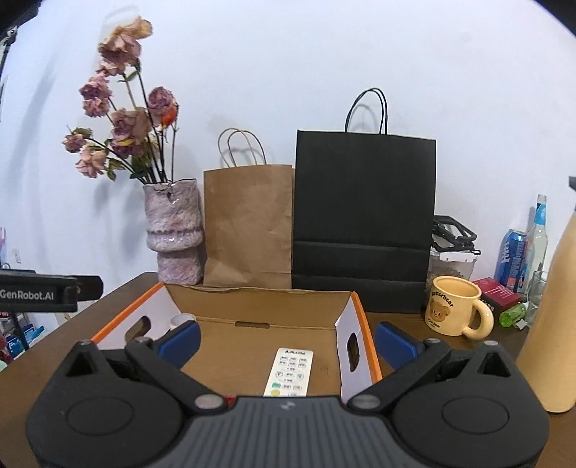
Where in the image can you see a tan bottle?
[554,324]

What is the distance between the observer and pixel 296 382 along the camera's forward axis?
289 millimetres

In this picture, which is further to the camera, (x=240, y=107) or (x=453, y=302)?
(x=240, y=107)

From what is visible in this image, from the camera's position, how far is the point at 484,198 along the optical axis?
0.488m

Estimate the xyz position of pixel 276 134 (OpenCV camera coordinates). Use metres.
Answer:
(-0.028, -0.273, 0.537)

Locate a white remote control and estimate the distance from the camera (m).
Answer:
(290,373), 0.303 m

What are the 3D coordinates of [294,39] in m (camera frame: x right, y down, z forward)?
(0.011, -0.499, 0.453)

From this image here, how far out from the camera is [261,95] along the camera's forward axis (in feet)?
1.681

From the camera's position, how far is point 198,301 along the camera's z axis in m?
0.444

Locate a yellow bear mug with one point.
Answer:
(453, 311)

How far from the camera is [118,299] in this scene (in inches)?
20.23

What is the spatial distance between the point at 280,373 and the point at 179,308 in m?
0.245

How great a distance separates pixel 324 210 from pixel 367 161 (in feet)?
0.381

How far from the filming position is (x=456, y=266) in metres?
0.445

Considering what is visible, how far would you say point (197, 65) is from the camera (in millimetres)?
505

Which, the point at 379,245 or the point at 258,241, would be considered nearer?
the point at 379,245

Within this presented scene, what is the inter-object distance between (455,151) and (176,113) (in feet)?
1.828

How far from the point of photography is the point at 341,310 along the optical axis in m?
0.422

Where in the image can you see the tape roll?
(180, 319)

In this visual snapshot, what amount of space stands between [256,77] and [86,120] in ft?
1.990

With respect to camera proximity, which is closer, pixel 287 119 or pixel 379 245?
pixel 379 245
